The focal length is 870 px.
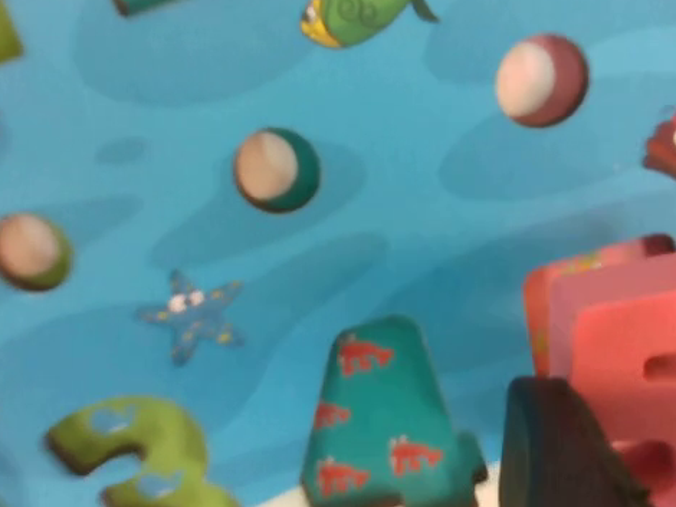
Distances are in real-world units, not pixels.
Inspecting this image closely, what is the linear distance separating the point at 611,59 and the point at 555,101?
1.0cm

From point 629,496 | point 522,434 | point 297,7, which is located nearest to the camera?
point 629,496

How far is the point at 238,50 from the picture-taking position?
0.452ft

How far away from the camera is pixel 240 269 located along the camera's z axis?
0.149 meters

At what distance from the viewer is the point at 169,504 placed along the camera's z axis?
0.164 meters

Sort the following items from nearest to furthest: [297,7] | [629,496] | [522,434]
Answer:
[629,496] → [522,434] → [297,7]

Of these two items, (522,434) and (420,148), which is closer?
(522,434)

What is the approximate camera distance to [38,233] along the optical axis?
0.148 metres

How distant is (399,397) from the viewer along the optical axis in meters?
0.156

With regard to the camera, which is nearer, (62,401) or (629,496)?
(629,496)

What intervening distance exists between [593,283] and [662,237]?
2.6 cm

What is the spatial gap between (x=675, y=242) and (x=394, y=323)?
0.048 m

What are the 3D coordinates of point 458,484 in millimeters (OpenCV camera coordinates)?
(22, 43, 160)

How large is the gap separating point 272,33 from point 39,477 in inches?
3.63

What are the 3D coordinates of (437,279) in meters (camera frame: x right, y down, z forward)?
(0.017, 0.004, 0.148)

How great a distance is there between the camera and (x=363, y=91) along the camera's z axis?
5.47 inches

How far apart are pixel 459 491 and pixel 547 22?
8.4cm

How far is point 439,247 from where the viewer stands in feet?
0.481

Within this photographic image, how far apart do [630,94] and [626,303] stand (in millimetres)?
38

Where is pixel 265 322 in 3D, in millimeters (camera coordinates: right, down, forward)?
(-13, 12, 152)

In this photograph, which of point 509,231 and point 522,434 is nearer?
point 522,434

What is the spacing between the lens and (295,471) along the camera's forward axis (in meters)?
0.161

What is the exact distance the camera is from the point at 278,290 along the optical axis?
0.492 ft
